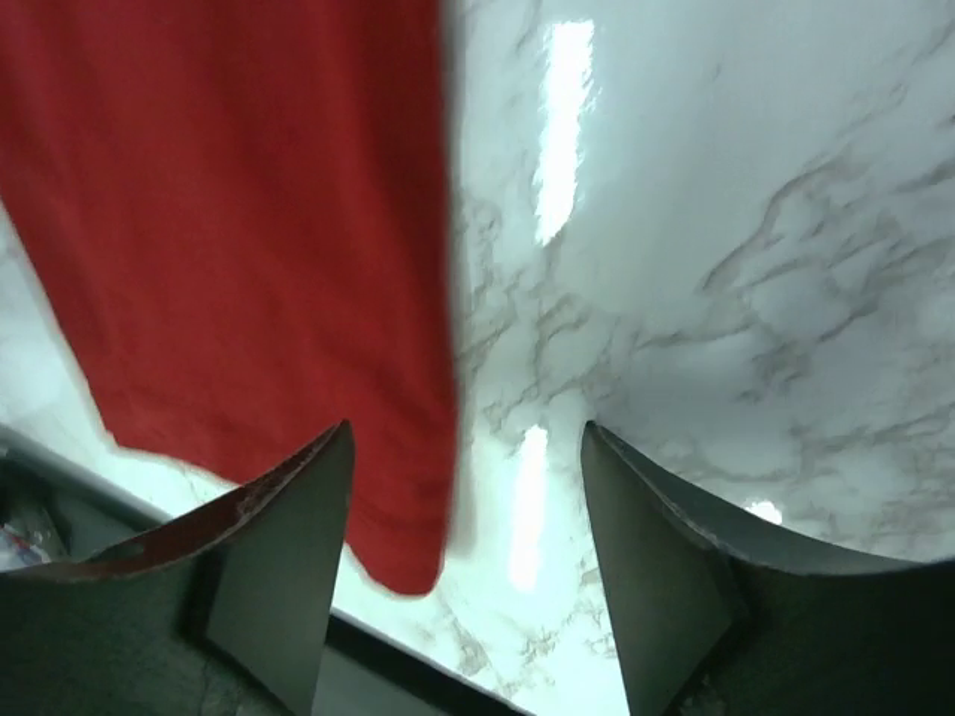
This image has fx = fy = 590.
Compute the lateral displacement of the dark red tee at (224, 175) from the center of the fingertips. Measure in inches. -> 2.6 in to the left
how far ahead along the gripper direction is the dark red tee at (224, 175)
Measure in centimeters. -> 6.2 cm
